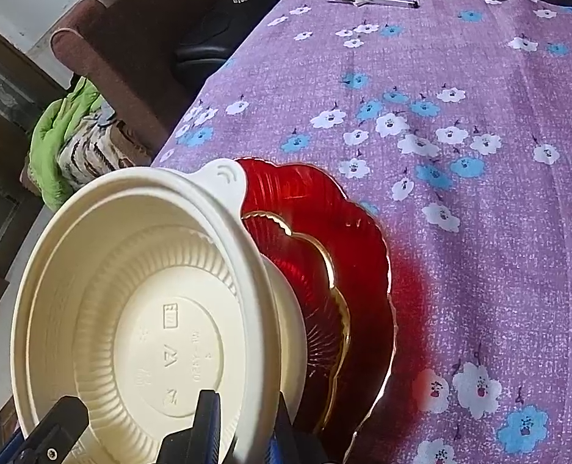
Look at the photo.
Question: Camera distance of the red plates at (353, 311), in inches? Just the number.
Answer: 5.9

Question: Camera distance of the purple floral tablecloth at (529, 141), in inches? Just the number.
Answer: 7.7

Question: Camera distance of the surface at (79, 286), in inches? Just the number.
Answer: 6.5

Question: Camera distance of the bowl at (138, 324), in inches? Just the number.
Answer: 6.6

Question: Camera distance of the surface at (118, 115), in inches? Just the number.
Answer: 52.3

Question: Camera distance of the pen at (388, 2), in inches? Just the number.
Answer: 14.3

